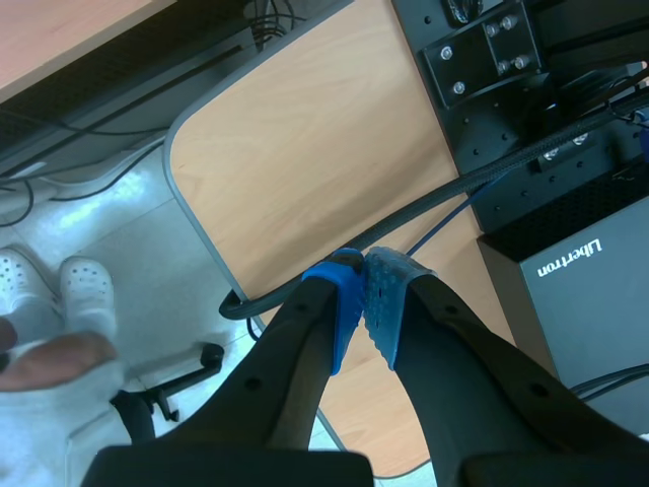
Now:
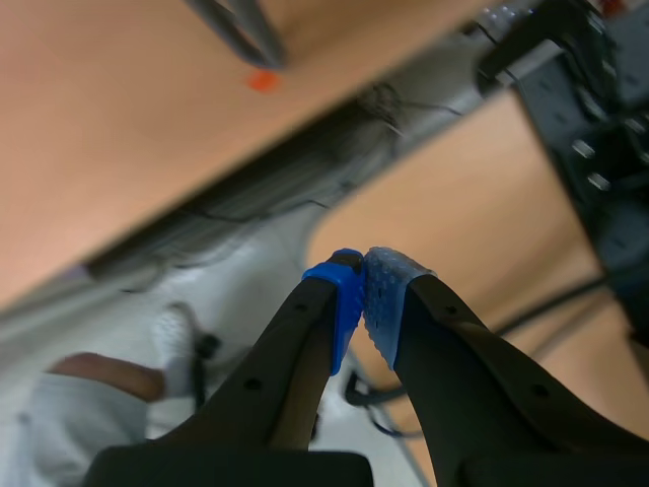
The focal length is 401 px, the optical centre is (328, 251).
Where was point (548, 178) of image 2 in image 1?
[414, 83]
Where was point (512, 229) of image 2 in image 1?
[380, 135]
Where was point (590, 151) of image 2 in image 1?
[449, 52]
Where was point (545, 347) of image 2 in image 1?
[409, 251]
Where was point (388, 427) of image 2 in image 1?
hidden
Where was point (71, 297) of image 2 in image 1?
out of view
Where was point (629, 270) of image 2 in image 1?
[478, 172]
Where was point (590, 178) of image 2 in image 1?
[451, 83]
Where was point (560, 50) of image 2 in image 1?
out of view
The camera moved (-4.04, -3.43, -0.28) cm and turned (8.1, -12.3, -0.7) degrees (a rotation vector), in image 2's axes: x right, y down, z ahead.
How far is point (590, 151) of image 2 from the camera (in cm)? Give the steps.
In image 1: (449, 52)
Lens distortion: small
With the camera's turn undone = (449, 52) rotated by (-8.1, 12.3, 0.7) degrees = (543, 106)
Shift in x = 543 - 590 = -47 px
Pixels from centre = 543 - 328 = 215 px
Depth = (focal length × move right - pixels from centre × move ahead) / shift = (401 × (-4.04) - 215 × (-0.28)) / (-47) = (-1620.04 - (-60.2)) / (-47) = -1559.84 / (-47) = 33.2 cm
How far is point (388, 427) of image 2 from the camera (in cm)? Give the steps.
In image 1: hidden, so can't triangulate
Estimated depth ≈ 40.8 cm
